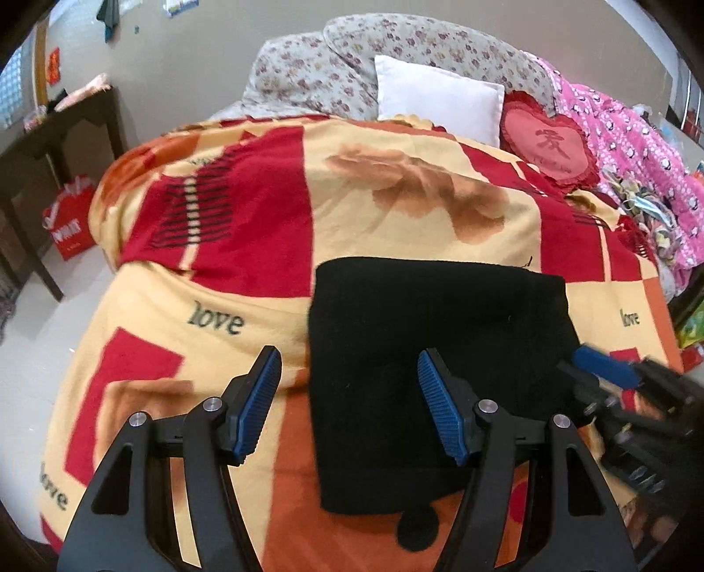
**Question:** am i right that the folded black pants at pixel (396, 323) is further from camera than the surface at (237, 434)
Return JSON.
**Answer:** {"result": true}

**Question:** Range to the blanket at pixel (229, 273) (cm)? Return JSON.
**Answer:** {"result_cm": 22.2}

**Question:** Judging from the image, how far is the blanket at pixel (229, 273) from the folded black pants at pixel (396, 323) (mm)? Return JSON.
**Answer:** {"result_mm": 149}

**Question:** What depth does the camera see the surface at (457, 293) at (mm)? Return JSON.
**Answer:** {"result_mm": 168}

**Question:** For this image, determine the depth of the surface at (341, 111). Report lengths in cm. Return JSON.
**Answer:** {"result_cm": 65.2}

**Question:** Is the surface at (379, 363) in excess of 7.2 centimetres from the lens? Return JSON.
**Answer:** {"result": true}

